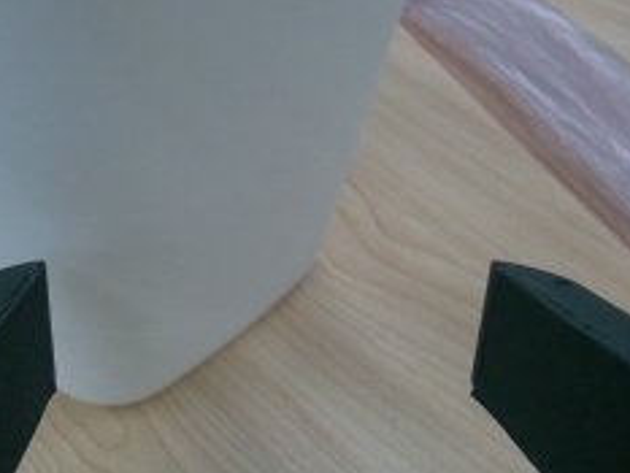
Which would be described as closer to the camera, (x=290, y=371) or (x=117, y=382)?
(x=117, y=382)

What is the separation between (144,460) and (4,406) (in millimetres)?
90

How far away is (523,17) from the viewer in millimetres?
341

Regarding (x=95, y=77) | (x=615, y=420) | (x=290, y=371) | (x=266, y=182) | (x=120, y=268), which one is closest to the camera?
(x=615, y=420)

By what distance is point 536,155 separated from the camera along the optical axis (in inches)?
10.47

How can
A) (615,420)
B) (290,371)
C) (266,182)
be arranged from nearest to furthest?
1. (615,420)
2. (266,182)
3. (290,371)

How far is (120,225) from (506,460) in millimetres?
127

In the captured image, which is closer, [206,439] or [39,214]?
[39,214]

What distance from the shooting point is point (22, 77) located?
0.093 m

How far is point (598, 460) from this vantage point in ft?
0.261

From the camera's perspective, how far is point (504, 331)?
0.098 metres

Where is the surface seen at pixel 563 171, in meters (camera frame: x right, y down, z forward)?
(0.100, -0.026, 0.261)

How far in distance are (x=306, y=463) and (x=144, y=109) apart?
0.107 metres

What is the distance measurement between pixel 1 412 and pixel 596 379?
7.7 centimetres

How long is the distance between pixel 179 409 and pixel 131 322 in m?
0.037

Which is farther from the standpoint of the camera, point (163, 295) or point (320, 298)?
point (320, 298)

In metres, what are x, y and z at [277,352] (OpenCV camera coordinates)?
(-0.012, 0.036, 0.183)

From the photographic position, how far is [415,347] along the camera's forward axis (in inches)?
7.59

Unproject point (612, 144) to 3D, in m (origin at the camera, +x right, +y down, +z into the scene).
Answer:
(0.125, -0.039, 0.278)

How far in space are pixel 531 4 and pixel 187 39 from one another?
0.982ft

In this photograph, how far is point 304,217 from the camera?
17.6 centimetres

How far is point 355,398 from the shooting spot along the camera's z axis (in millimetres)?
177

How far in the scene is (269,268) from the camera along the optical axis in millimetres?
176
